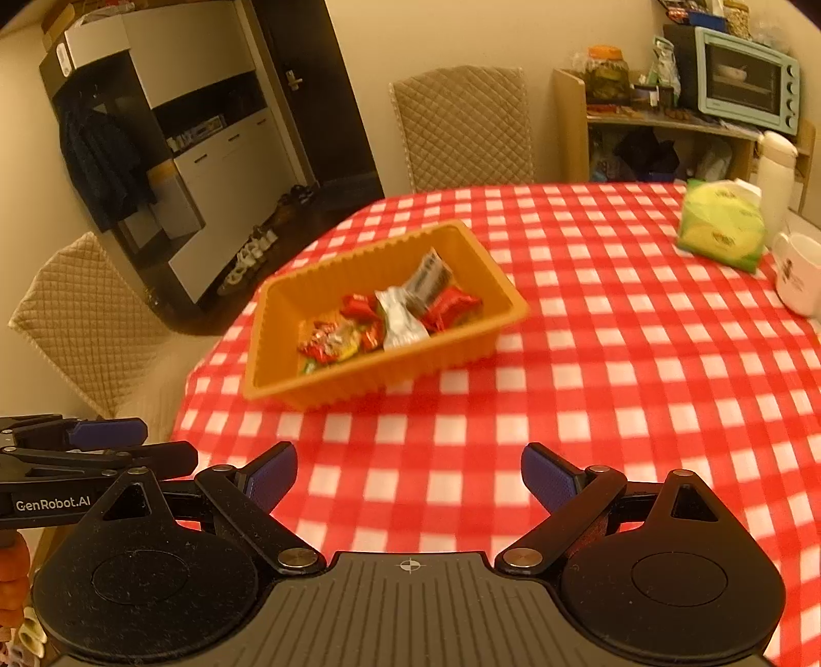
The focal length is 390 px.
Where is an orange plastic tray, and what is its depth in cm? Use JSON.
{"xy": [309, 293], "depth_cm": 49.0}
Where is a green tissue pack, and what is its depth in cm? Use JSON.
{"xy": [722, 221], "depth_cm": 36.3}
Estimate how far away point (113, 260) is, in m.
1.728
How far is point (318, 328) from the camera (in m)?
0.463
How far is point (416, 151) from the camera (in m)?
1.145
